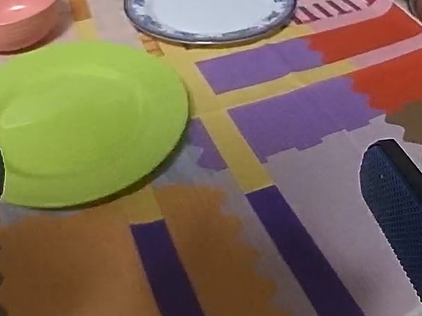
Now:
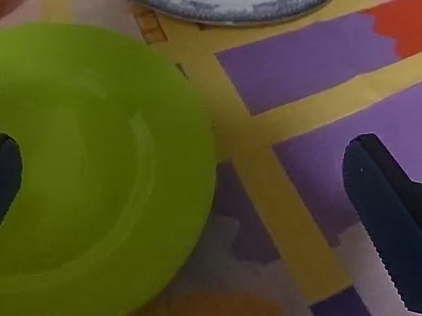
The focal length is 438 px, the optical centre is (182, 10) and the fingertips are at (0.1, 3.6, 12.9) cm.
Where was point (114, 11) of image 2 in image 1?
[128, 38]
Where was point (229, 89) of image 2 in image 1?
[202, 81]
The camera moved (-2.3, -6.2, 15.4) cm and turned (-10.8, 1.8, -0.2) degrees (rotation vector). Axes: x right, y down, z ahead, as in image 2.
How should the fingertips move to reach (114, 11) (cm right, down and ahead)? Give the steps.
Same point in image 1: (128, 38)
Lens distortion: small
With the camera's turn undone = (128, 38) rotated by (10.8, -1.8, 0.2) degrees = (114, -45)
Shift in y = -45 - 11 = -56 px
Pixels from centre = -45 - 10 = -55 px
Depth = (focal length * move down - pixels from centre * move ahead) / shift = (438 * (-6.2) - (-55) * 15.4) / (-56) = (-2715.6 - (-847)) / (-56) = -1868.6 / (-56) = 33.4 cm
Right of the camera = (x - centre x) * depth / focal length = (114 - 182) * 33.4 / 438 = -5.2 cm
Down from the camera = (y - centre y) * depth / focal length = (11 - 10) * 33.4 / 438 = 0.1 cm
Offset = (right, down, depth) - fingertips = (-5.2, 0.1, 33.4) - (0.1, 3.6, 12.9) = (-5.3, -3.5, 20.5) cm
Would the fingertips close on that exact spot? no
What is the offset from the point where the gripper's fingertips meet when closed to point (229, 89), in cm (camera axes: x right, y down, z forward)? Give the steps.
Same point in image 1: (202, 81)
Lens distortion: small
With the camera's turn undone = (202, 81) rotated by (10.8, -1.8, 0.2) degrees = (188, -2)
Shift in y = -2 - 89 = -91 px
Pixels from centre = -2 - 10 = -12 px
Depth = (focal length * move down - pixels from centre * move ahead) / shift = (438 * (-6.2) - (-12) * 15.4) / (-91) = (-2715.6 - (-184.8)) / (-91) = -2530.8 / (-91) = 27.8 cm
Right of the camera = (x - centre x) * depth / focal length = (229 - 182) * 27.8 / 438 = 3.0 cm
Down from the camera = (y - centre y) * depth / focal length = (89 - 10) * 27.8 / 438 = 5.0 cm
Offset = (right, down, depth) - fingertips = (3.0, 5.0, 27.8) - (0.1, 3.6, 12.9) = (2.9, 1.4, 14.9) cm
Would the fingertips close on that exact spot? no
